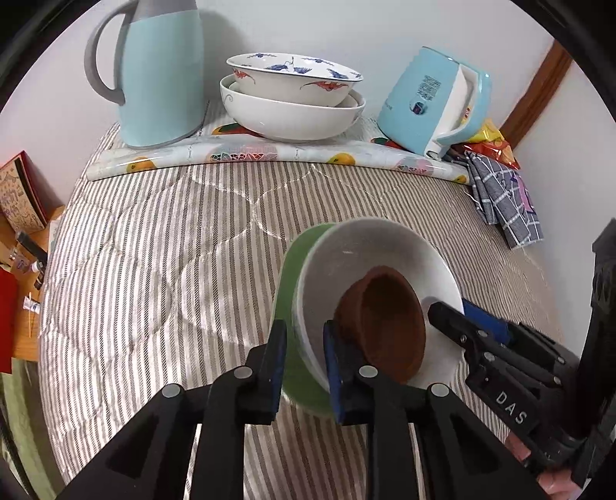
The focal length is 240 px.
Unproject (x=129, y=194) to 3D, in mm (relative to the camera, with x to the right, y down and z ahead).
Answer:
(-196, -82, 202)

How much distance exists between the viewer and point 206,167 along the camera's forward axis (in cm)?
23.9

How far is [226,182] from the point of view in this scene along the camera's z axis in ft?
0.772

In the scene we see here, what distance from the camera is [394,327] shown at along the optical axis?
0.448ft

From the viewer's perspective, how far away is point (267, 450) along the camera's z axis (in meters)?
0.135

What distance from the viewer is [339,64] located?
261 millimetres

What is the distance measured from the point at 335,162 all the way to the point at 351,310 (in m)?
0.221

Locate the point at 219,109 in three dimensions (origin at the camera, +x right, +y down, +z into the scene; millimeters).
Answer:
(-137, -255, 302)

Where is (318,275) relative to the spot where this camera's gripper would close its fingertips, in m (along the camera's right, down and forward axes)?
(0.009, -0.030, 0.006)

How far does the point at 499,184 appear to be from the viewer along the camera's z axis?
0.289 m

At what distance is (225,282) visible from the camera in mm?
188

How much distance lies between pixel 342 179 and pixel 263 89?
0.146 metres

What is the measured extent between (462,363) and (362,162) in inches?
10.71

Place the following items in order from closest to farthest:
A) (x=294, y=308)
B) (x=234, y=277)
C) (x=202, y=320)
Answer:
1. (x=294, y=308)
2. (x=202, y=320)
3. (x=234, y=277)

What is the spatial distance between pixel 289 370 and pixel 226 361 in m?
0.064

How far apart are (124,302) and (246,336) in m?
0.113

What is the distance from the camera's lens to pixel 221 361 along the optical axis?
16.0 centimetres

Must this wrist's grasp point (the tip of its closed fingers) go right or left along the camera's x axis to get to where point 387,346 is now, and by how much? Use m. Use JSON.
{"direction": "right", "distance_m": 0.050}

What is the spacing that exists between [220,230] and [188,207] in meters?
0.045

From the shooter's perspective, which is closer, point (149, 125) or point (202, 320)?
point (202, 320)

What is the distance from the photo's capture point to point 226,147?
0.232 meters

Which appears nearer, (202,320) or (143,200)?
(202,320)

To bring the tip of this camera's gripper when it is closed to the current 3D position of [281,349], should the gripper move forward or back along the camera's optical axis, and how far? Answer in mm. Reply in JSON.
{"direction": "back", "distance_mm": 36}

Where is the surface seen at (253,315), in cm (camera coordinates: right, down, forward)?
(-4.0, 3.8, 18.1)

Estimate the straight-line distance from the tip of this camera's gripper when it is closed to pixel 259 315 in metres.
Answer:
0.063

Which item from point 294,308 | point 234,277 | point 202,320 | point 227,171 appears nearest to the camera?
point 294,308
